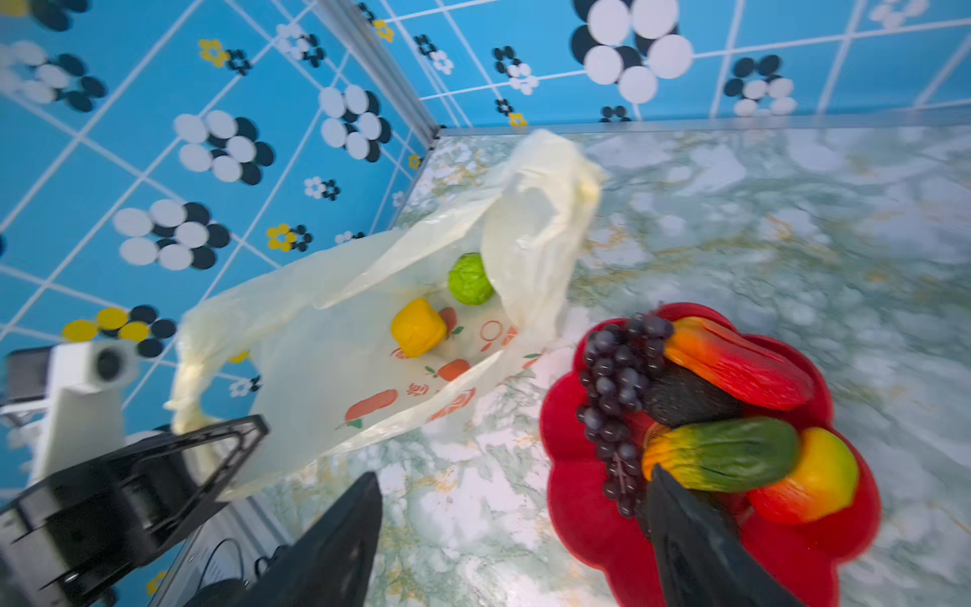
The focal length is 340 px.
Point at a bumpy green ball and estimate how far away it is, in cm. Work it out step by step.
Location: (470, 287)
Edge pixels: (459, 258), (477, 305)
Apparent span = √((477 - 459)² + (305 - 258)²) = 50 px
Actual span ≈ 6.9 cm
Distance = focal length · actual span / apparent span = 340 · 6.9 / 50 = 46.9 cm
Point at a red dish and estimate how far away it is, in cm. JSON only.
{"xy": [800, 553], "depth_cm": 25.2}
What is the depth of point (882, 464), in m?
0.275
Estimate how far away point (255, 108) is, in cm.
53.0
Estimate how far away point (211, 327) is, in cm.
21.7
